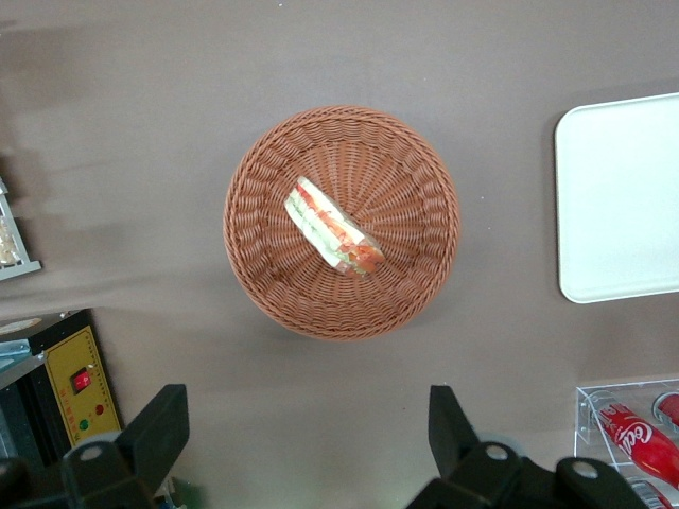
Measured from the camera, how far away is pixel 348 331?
0.539 metres

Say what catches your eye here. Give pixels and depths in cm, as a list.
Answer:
- sandwich [333, 227]: 46.4 cm
- basket [265, 211]: 55.4 cm
- tray [616, 202]: 55.5 cm

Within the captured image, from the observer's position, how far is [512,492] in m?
0.093

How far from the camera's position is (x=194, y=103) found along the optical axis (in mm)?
540

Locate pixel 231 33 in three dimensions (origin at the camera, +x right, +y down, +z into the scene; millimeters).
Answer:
(-141, -290, 523)

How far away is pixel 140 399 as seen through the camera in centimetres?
62.7

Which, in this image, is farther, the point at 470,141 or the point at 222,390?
the point at 222,390

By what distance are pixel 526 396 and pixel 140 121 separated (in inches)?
26.59

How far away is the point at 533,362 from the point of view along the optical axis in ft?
1.989

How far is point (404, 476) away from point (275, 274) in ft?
1.259

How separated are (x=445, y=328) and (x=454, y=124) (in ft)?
0.930

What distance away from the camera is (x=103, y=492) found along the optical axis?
0.084 metres

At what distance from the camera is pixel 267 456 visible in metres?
0.643

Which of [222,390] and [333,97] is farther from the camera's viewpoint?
[222,390]

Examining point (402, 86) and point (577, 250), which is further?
point (577, 250)

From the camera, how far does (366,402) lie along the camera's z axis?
24.52 inches

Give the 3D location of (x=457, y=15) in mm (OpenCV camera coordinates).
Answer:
(145, -308, 515)

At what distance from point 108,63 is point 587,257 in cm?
69.4
